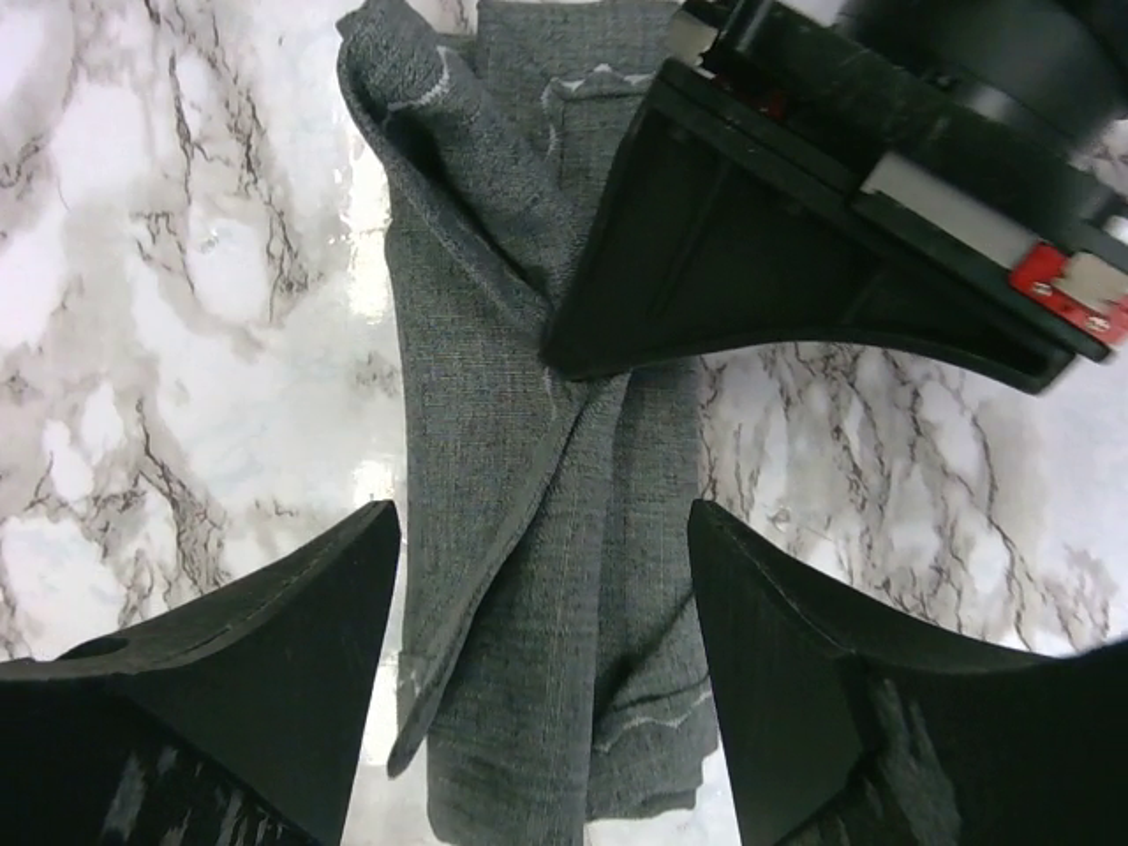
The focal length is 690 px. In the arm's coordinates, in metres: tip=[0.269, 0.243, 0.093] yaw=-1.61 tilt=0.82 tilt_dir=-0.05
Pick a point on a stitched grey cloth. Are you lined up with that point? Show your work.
Stitched grey cloth: at (554, 682)
Spot straight below the gripper: (545, 485)
Gap right in the image ≈ 0.002 m
Gap up in the image ≈ -0.053 m
Image right, in the arm's axes = (cos(yaw), sin(yaw)) = (cos(-1.61), sin(-1.61)) = (-0.039, -0.999)
Image up, in the arm's axes = (-sin(yaw), cos(yaw)) = (0.999, -0.039)
Move = gap right × image right + gap up × image up = 0.002 × (-0.039, -0.999) + (-0.053) × (0.999, -0.039) = (-0.053, 0.000) m
Target = tip + move = (0.269, 0.243) + (-0.053, 0.000) = (0.216, 0.243) m
Length of the move = √((-0.053)² + 0.000²) = 0.053 m
Lined up (within 0.02 m)? 0.053 ≥ 0.02, so no
